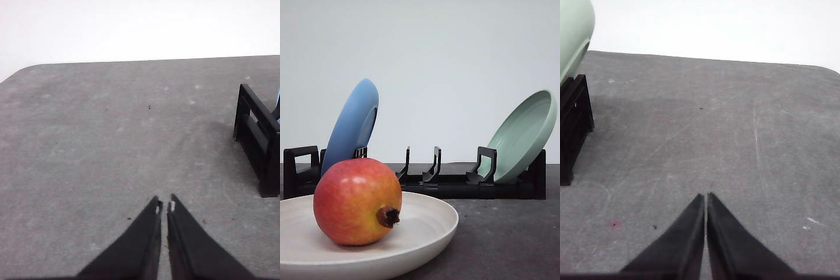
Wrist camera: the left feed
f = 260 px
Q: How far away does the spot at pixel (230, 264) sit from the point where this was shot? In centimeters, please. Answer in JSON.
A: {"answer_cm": 7.0}
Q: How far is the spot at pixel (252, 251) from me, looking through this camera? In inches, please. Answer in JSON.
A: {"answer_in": 8.6}
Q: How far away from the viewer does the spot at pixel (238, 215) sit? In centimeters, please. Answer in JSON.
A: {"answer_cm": 25.3}
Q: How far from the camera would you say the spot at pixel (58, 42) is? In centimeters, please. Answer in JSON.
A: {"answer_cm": 70.3}
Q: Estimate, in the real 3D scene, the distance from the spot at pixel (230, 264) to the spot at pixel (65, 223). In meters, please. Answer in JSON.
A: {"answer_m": 0.225}
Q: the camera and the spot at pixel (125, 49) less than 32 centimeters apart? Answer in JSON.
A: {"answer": false}
